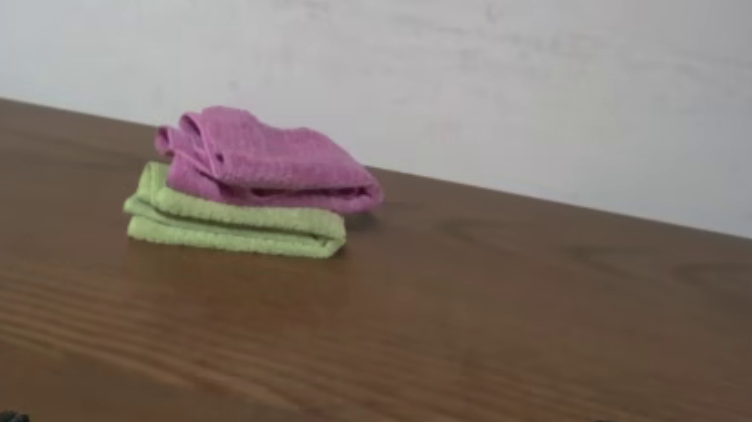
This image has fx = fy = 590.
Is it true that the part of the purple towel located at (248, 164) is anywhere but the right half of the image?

Yes

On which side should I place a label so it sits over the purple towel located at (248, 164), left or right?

Left

